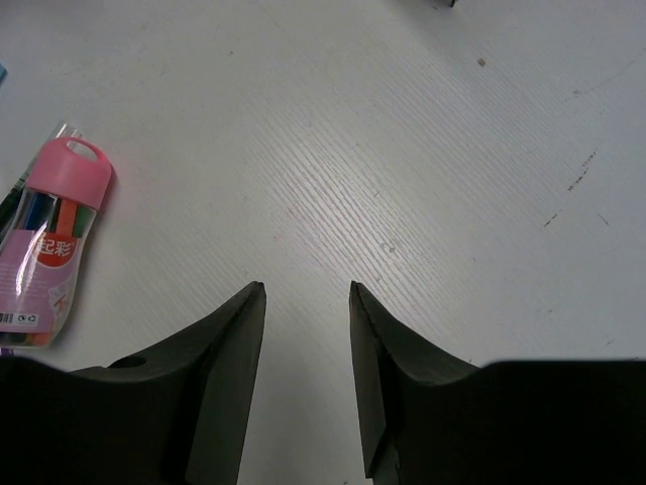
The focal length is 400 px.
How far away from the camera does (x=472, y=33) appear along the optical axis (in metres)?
0.30

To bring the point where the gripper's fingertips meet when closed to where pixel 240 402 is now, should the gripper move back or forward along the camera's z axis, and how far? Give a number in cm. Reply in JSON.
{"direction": "back", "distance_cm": 4.1}

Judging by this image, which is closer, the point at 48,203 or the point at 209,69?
the point at 48,203

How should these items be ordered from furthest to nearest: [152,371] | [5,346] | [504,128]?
[504,128], [5,346], [152,371]

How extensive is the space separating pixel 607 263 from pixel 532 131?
107mm

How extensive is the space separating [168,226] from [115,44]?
0.484 feet

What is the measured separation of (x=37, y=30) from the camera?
0.30m

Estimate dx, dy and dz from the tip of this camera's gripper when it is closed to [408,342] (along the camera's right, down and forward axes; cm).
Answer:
(2.6, 0.5, -5.9)

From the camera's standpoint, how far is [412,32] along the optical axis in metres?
0.30

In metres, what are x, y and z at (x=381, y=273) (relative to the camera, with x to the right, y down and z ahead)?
(0.040, 0.017, 0.273)

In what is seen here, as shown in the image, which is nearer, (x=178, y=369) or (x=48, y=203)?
(x=178, y=369)

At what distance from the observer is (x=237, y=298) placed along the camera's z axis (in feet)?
0.40

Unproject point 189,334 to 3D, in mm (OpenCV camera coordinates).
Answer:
(-32, 20, 93)

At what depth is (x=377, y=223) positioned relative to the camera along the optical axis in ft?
0.91

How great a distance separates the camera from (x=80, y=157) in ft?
0.83

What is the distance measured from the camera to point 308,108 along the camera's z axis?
28.9 cm

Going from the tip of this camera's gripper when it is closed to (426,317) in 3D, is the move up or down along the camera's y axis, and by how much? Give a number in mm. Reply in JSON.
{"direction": "down", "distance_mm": 31}

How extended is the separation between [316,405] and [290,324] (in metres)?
0.06

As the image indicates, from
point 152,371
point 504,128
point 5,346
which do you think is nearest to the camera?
point 152,371

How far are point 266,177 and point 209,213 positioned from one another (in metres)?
0.05

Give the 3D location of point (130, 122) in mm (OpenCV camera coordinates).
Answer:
(-141, -92, 287)

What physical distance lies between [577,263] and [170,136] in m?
0.30

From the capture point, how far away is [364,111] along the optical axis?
28.8 cm

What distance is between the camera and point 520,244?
0.28m

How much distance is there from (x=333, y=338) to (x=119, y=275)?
15.4 cm

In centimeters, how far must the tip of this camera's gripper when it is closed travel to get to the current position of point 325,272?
12.4
